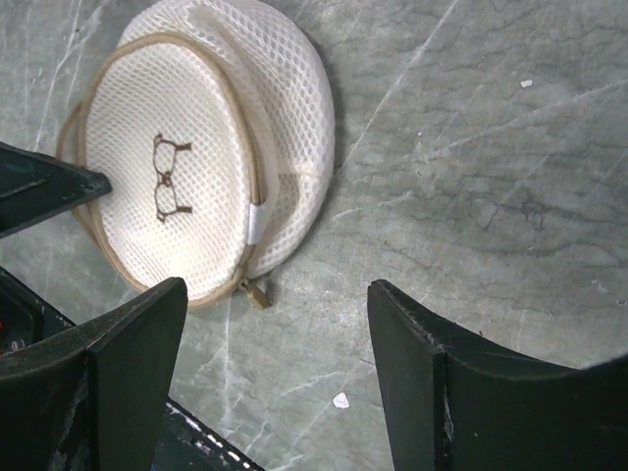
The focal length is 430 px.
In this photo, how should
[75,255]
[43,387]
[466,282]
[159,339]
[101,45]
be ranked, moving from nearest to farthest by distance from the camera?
[43,387] → [159,339] → [466,282] → [101,45] → [75,255]

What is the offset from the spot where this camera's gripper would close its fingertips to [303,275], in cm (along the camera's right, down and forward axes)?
(0.7, 0.5, 9.7)

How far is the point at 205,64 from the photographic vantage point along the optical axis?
0.732ft

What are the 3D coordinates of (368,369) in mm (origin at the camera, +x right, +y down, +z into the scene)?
(29, 71, 228)

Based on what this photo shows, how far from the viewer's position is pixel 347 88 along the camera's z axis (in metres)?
0.224

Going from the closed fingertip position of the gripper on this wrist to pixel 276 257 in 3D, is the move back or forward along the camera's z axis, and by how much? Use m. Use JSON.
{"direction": "forward", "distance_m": 0.092}

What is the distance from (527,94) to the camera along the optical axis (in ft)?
0.599

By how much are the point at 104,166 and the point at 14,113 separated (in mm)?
206

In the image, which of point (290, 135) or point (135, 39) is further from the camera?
point (135, 39)

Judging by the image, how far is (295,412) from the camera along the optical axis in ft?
0.836

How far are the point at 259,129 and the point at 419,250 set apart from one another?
4.03 inches

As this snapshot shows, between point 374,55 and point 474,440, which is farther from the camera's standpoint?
point 374,55

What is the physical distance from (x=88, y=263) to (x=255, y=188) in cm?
21.9

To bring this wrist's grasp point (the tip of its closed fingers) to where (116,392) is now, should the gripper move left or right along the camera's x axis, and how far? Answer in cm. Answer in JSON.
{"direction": "left", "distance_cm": 2.9}

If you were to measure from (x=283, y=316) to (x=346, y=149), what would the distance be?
0.343ft

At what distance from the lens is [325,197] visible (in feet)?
0.756

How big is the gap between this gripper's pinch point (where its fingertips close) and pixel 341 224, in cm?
9.0

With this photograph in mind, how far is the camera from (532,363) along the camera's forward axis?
0.248 ft

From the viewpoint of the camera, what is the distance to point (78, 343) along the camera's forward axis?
8.4cm

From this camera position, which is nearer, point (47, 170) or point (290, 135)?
point (290, 135)

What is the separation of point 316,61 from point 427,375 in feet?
0.590

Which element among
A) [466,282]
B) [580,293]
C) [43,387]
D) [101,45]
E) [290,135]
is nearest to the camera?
[43,387]

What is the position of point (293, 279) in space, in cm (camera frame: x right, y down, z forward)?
(-1.2, 2.5, 24.9)

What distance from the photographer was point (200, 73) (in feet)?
0.738

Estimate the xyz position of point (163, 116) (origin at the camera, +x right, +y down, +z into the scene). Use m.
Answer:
(-0.091, -0.072, 0.253)

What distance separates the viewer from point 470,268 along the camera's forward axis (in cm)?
19.9

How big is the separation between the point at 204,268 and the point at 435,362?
0.627ft
